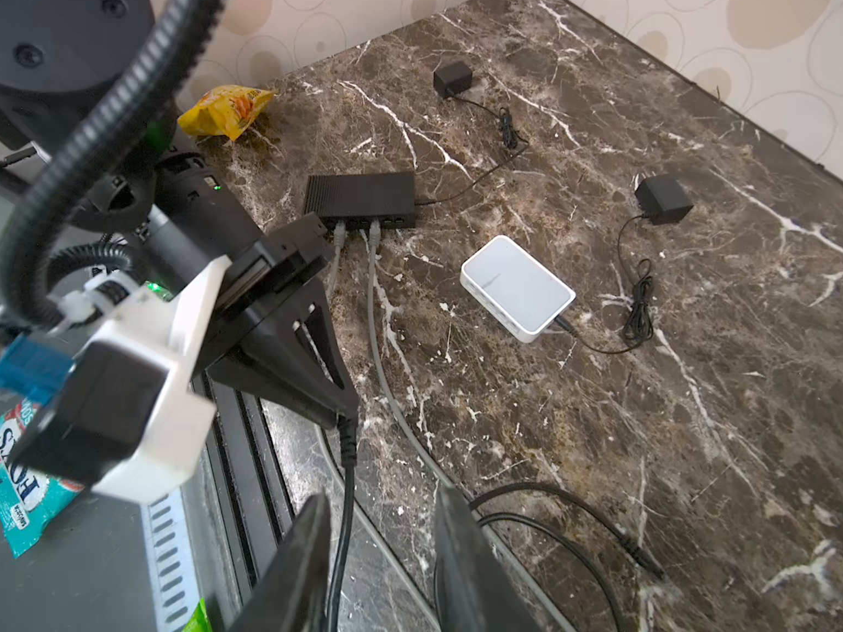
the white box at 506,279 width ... 7.3 cm
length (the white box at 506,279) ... 10.3 cm
